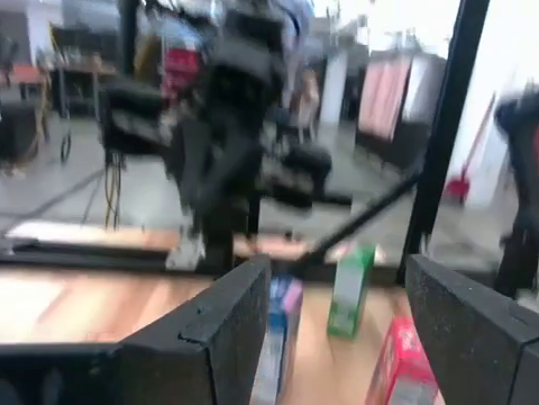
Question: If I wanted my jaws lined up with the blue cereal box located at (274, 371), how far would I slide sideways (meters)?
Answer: 0.045m to the left

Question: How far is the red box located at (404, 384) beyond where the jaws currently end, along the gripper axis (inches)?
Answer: 6.0in

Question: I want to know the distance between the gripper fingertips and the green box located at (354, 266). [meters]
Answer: 0.404m

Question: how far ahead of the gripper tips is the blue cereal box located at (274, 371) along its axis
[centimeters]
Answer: 20.7cm

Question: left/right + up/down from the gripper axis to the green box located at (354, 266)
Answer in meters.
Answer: 0.055m to the right, then 0.194m down

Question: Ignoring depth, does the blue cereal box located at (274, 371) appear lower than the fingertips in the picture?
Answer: yes

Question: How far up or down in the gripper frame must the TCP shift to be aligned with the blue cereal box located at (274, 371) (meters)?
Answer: 0.243m down

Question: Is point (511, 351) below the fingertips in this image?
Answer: yes

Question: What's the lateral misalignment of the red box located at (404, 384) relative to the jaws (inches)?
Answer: 3.0in to the right

